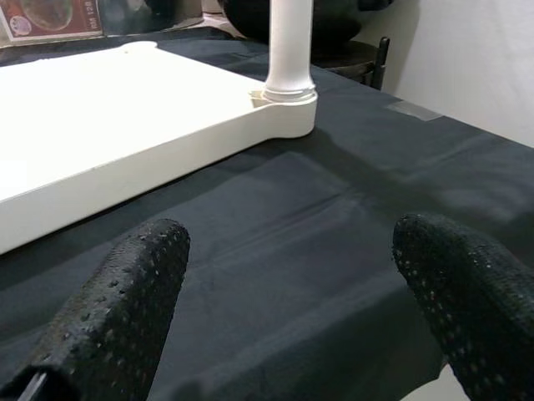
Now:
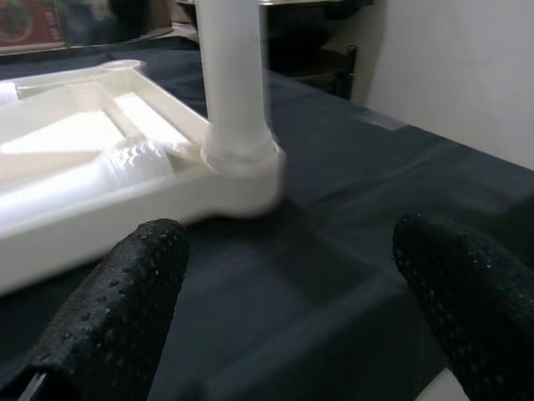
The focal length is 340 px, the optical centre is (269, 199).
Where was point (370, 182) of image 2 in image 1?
[405, 169]
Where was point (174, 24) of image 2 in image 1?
[205, 15]
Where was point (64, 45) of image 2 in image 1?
[102, 34]
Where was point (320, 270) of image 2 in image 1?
[358, 248]
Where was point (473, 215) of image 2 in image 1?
[512, 204]
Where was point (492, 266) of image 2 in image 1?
on the gripper
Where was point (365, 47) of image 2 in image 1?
[397, 39]
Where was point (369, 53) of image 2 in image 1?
[401, 46]
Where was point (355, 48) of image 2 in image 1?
[387, 39]
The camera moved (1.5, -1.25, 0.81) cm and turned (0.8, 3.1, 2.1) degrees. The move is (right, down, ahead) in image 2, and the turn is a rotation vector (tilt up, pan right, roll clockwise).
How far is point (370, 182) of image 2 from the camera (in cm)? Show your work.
In image 1: (405, 169)
Lens distortion: small
Without the rotation = (405, 169) rotated by (-0.8, -3.1, -2.1) degrees = (383, 170)
Disparity in x = 383 - 370 = 13 px
Pixels from centre = 383 - 269 = 114 px
Depth = (focal length * move right - pixels from centre * move ahead) / disparity = (340 * 1.5 - 114 * 0.81) / 13 = (510 - 92.34) / 13 = 417.66 / 13 = 32.1 cm
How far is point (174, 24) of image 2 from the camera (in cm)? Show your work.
In image 1: (205, 15)
Lens distortion: small
Without the rotation = (205, 15) rotated by (-0.8, -3.1, -2.1) degrees = (180, 22)
Disparity in x = 180 - 174 = 6 px, too small to triangulate
Estimated depth ≈ 89.5 cm
